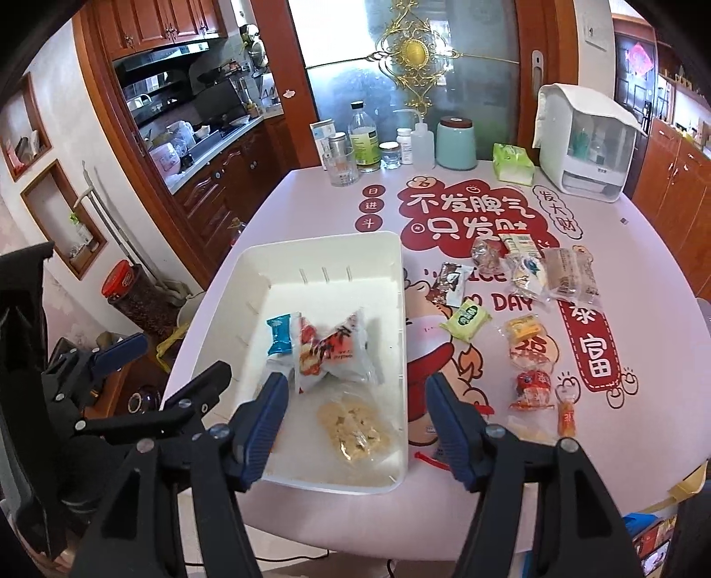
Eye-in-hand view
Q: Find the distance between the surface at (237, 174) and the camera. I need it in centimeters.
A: 152.8
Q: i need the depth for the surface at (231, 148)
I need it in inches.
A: 55.8
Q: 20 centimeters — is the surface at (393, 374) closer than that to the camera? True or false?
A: false
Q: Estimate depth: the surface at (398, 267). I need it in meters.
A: 0.371
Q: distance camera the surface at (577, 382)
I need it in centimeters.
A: 26.0
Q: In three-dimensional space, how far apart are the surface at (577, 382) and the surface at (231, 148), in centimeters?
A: 195.7
